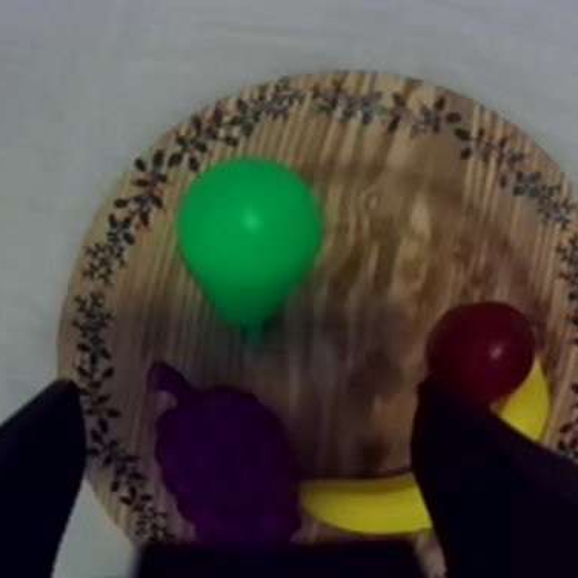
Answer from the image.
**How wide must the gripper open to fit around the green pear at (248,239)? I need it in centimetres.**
7.1 centimetres.

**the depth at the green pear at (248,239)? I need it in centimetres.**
27.4 centimetres.

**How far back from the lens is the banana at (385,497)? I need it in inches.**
11.8 inches.

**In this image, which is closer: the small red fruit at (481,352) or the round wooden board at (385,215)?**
The small red fruit.

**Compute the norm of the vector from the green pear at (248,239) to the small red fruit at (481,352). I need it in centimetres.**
12.9 centimetres.

